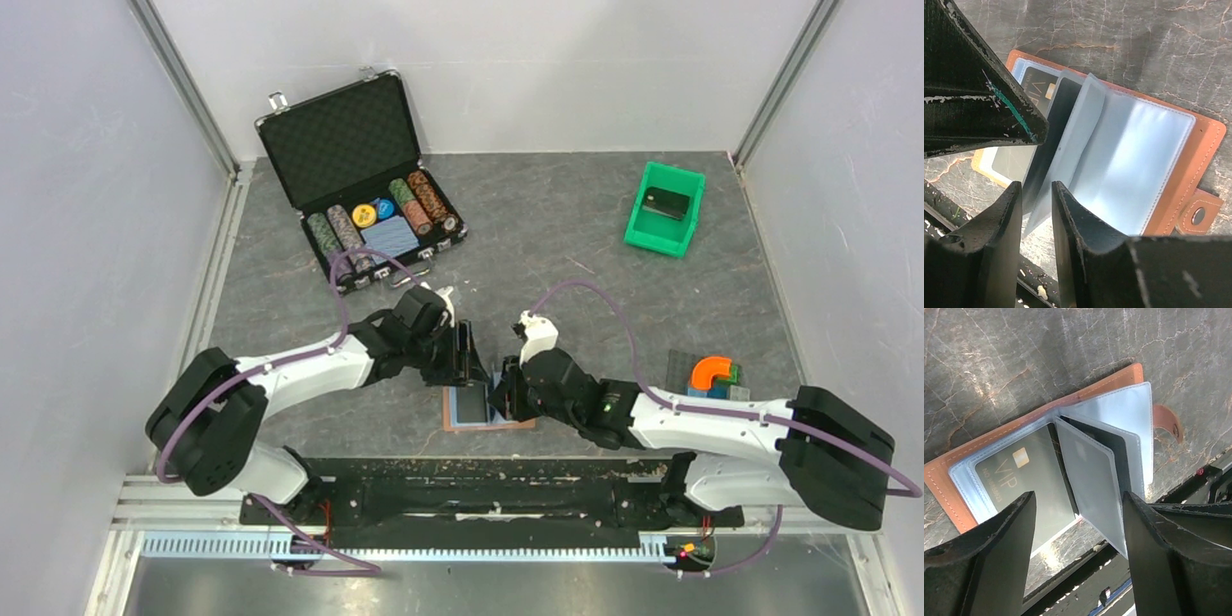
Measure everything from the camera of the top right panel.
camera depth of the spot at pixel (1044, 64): 201 mm.
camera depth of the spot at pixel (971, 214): 239 mm.
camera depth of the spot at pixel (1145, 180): 179 mm.
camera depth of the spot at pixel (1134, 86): 190 mm.
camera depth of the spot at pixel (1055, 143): 150 mm.
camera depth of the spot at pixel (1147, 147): 178 mm.
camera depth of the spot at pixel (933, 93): 100 mm.
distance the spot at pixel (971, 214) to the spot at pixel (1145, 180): 154 mm.
